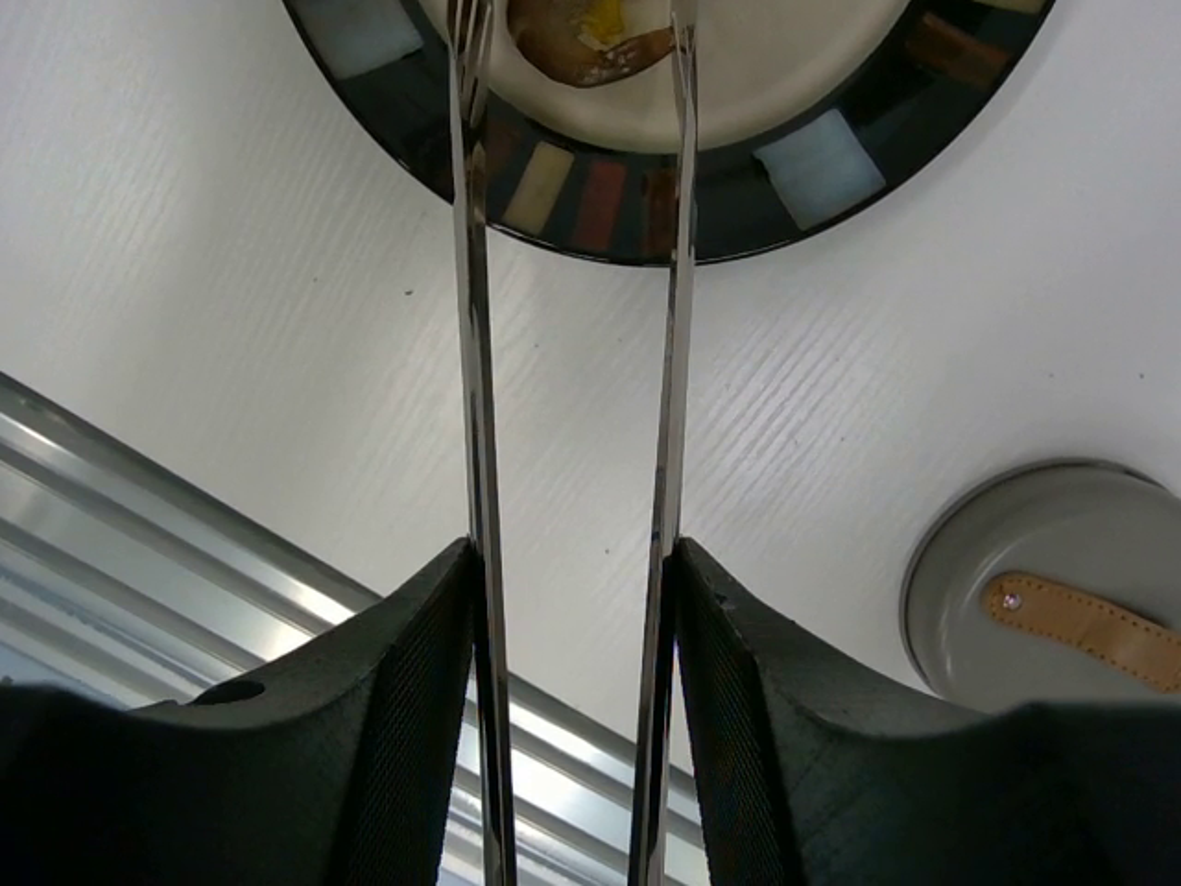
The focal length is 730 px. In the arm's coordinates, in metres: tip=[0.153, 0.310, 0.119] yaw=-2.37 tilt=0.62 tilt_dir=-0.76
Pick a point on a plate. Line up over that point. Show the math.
Plate: pixel (812, 155)
Spot straight below the gripper: (584, 429)
Offset right in the picture ≈ 0.066 m
Offset up in the picture ≈ 0.088 m
Picture right, in the arm's axes = (cos(yaw), sin(yaw)) = (cos(-2.37), sin(-2.37)) = (-0.717, -0.697)
Picture up, in the arm's axes = (-sin(yaw), cos(yaw)) = (0.697, -0.717)
Move = offset right × picture right + offset up × picture up = 0.066 × (-0.717, -0.697) + 0.088 × (0.697, -0.717) = (0.014, -0.109) m
New position = tip + move = (0.153, 0.310) + (0.014, -0.109) = (0.167, 0.201) m
Distance to move = √(0.014² + (-0.109)²) = 0.110 m
Lined up before the move (within 0.02 m)? 0.110 ≥ 0.02, so no
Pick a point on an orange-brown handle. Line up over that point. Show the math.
Orange-brown handle: pixel (1089, 630)
Spot straight below the gripper: (584, 429)
Offset right in the picture ≈ 0.171 m
Offset up in the picture ≈ -0.061 m
Picture right, in the arm's axes = (cos(yaw), sin(yaw)) = (cos(-2.37), sin(-2.37)) = (-0.717, -0.697)
Picture up, in the arm's axes = (-sin(yaw), cos(yaw)) = (0.697, -0.717)
Move = offset right × picture right + offset up × picture up = 0.171 × (-0.717, -0.697) + (-0.061) × (0.697, -0.717) = (-0.165, -0.075) m
New position = tip + move = (0.153, 0.310) + (-0.165, -0.075) = (-0.012, 0.235) m
Distance to move = √((-0.165)² + (-0.075)²) = 0.181 m
Lined up before the move (within 0.02 m)? 0.181 ≥ 0.02, so no
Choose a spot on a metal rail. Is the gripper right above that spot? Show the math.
Metal rail: pixel (168, 536)
Spot straight below the gripper: (584, 429)
Offset right in the picture ≈ -0.156 m
Offset up in the picture ≈ -0.043 m
Picture right, in the arm's axes = (cos(yaw), sin(yaw)) = (cos(-2.37), sin(-2.37)) = (-0.717, -0.697)
Picture up, in the arm's axes = (-sin(yaw), cos(yaw)) = (0.697, -0.717)
Move = offset right × picture right + offset up × picture up = -0.156 × (-0.717, -0.697) + (-0.043) × (0.697, -0.717) = (0.082, 0.140) m
New position = tip + move = (0.153, 0.310) + (0.082, 0.140) = (0.235, 0.450) m
Distance to move = √(0.082² + 0.140²) = 0.162 m
Lined up (within 0.02 m)? 0.162 ≥ 0.02, so no
